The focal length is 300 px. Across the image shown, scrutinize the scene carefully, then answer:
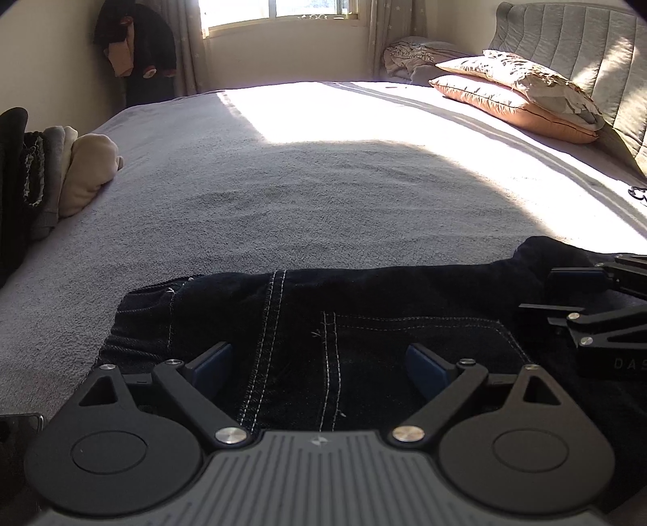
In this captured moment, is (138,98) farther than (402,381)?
Yes

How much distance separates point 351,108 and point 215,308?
2.439 feet

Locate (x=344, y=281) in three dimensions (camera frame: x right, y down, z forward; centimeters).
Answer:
(1.5, 0.4, 17.8)

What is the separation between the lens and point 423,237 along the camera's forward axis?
0.261m

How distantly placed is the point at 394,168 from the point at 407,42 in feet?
6.828

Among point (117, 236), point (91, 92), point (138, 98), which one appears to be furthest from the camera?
point (138, 98)

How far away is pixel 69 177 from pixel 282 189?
1.186 ft

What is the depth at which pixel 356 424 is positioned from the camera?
0.124 metres

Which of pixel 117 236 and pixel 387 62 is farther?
pixel 387 62

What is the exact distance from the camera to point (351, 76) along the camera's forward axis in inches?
81.21

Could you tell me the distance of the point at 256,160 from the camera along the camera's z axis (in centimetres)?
41.2

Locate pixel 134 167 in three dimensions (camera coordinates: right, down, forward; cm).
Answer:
(-35.0, -20.3, 46.8)

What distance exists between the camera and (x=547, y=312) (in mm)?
142

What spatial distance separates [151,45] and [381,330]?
8.058 feet

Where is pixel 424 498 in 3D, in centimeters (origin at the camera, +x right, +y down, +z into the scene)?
(1.9, 4.1, 4.1)

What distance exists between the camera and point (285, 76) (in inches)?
79.62

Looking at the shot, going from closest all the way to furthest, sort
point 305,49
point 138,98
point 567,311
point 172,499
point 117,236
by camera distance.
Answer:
point 172,499 < point 567,311 < point 117,236 < point 138,98 < point 305,49

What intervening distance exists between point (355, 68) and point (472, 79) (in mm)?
1518

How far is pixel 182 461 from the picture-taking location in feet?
0.160

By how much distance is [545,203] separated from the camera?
1.058ft

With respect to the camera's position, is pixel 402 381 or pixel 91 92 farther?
pixel 91 92

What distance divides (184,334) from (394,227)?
0.207 meters

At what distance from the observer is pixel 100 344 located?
172 mm
